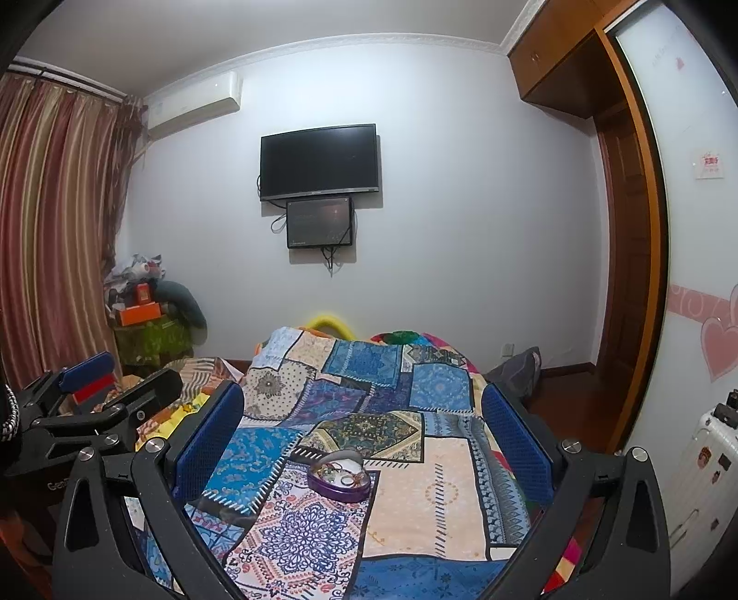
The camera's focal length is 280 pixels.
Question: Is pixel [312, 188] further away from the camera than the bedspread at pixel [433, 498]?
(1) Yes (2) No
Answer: (1)

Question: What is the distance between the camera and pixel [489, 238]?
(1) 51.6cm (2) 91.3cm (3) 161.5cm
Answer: (3)

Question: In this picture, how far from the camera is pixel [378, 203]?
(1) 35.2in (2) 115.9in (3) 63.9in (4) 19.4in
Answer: (3)

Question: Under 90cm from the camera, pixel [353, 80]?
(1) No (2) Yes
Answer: (1)

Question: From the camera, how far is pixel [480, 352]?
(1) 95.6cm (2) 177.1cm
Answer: (2)

